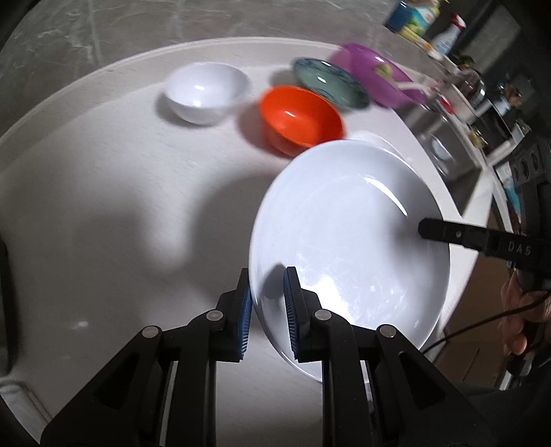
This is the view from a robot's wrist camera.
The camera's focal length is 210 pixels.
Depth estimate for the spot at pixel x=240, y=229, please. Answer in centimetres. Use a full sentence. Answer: The distance from the camera to the spot at pixel x=240, y=229 comes out to 17.6cm.
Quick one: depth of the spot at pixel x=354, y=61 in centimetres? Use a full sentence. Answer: The spot at pixel x=354, y=61 appears at a camera distance of 36.6cm.
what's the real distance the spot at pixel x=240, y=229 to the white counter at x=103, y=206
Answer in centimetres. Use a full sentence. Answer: A straight line from the spot at pixel x=240, y=229 to the white counter at x=103, y=206 would be 13.0cm long.
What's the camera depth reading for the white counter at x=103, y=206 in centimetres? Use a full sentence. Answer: Along the camera's viewing axis, the white counter at x=103, y=206 is 14.8cm out.
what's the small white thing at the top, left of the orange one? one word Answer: bowl
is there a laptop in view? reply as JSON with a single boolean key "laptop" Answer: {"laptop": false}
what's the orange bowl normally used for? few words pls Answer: holding or serving food
